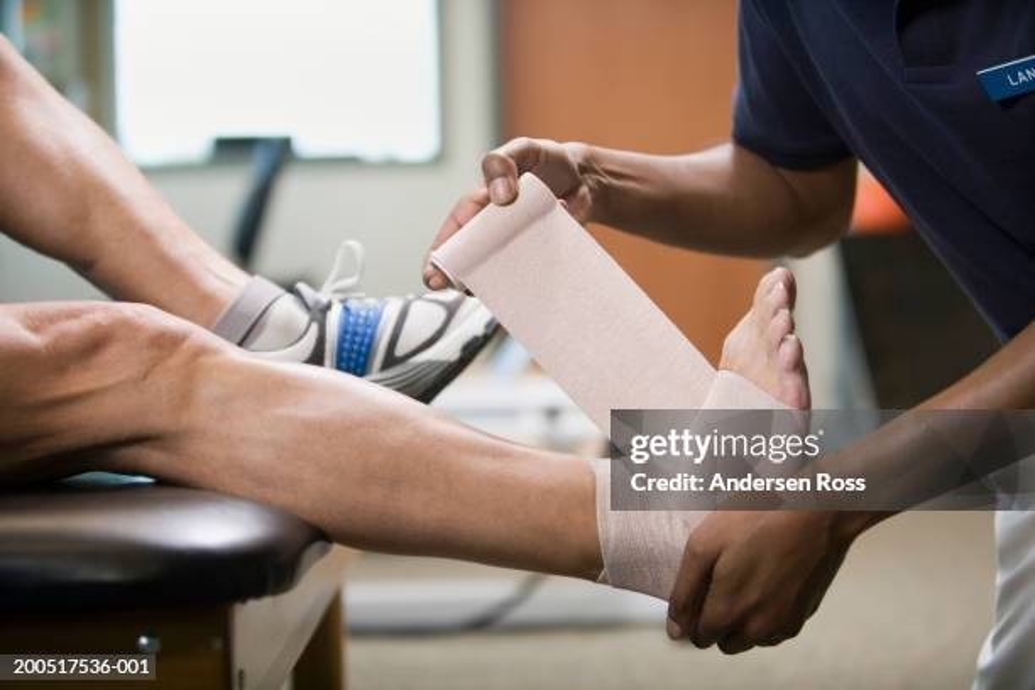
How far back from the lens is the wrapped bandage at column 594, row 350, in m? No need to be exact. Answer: 1.46 m
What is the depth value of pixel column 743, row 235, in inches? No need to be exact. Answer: 75 in
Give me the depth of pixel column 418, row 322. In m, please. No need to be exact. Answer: 1.65 m
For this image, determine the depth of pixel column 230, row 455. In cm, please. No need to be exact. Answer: 140 cm
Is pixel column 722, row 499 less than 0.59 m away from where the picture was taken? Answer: no
